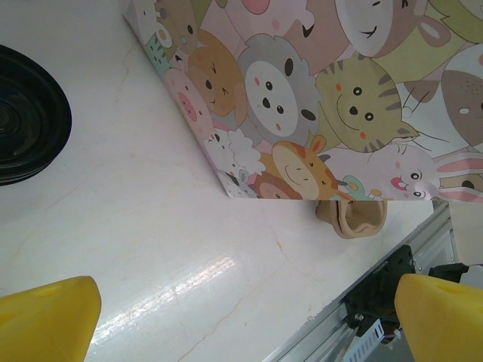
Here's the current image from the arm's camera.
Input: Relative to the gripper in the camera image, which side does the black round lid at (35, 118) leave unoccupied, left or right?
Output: Right.
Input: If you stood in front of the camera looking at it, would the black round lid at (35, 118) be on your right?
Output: Yes.
